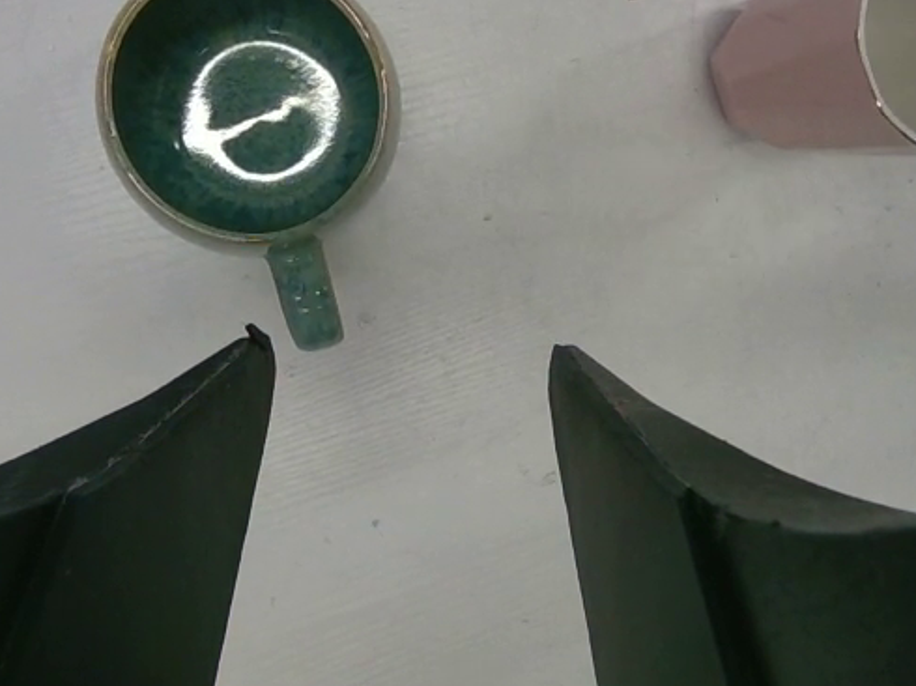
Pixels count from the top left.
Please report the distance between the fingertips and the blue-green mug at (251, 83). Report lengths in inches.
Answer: 7.6 inches
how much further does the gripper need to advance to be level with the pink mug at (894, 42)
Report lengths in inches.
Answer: 7.6 inches
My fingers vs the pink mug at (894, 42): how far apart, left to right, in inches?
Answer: right: 7.8 inches
